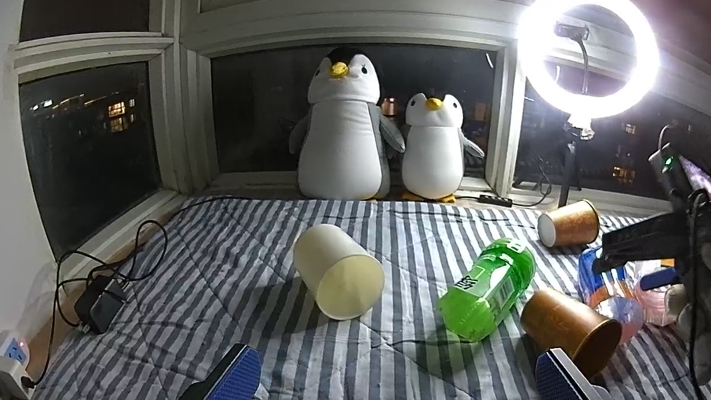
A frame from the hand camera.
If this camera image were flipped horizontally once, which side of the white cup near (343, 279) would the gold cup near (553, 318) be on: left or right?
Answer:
Left.
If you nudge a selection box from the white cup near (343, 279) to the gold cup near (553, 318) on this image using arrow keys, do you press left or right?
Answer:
Right.
